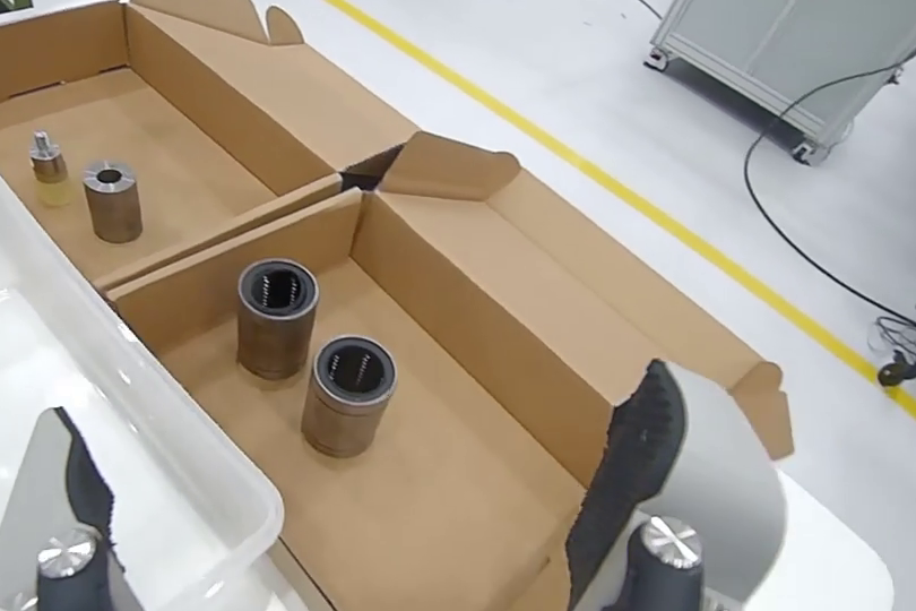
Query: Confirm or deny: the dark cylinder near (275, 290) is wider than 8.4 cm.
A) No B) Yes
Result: A) No
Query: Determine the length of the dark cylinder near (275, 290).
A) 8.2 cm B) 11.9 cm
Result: A) 8.2 cm
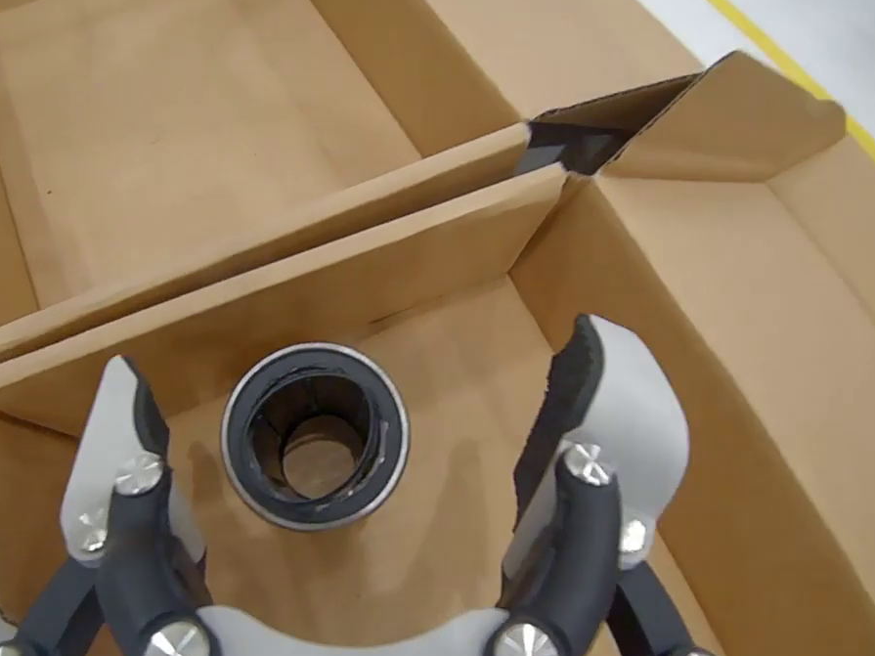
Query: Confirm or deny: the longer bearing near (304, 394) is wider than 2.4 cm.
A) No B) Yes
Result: B) Yes
